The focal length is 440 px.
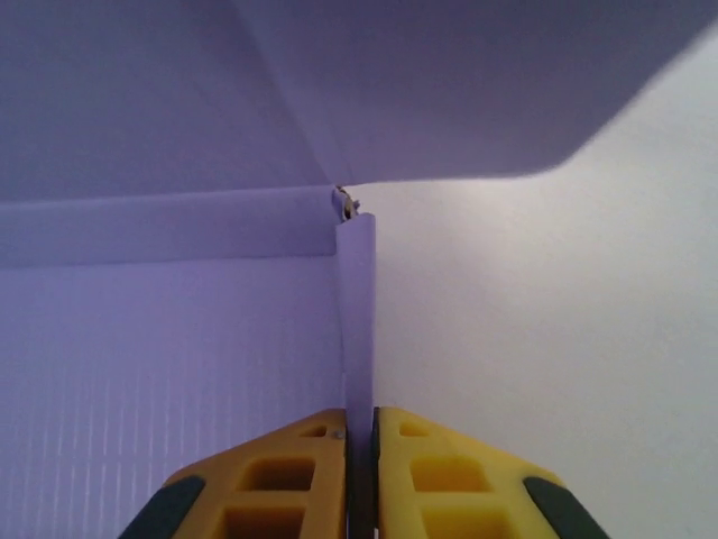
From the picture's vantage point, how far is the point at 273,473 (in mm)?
73

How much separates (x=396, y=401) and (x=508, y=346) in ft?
0.113

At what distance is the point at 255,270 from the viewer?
125mm

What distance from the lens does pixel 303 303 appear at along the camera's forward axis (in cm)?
12.2

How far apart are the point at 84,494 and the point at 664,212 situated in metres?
0.179

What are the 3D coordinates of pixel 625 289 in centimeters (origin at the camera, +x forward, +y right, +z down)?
(11.9, 7.3, 0.6)

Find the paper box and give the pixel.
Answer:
(357, 326)

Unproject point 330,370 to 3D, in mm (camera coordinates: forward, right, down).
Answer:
(118, -8, 27)

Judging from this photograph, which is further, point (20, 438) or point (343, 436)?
point (20, 438)

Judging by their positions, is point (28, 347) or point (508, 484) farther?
point (28, 347)

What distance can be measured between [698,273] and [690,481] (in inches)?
2.13

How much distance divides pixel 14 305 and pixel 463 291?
5.26 inches

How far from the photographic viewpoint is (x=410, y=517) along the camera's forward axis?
56 mm

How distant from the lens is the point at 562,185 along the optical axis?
0.125m

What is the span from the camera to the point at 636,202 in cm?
12.2

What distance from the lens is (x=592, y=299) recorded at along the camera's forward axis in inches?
4.72

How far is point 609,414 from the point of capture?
11.5cm
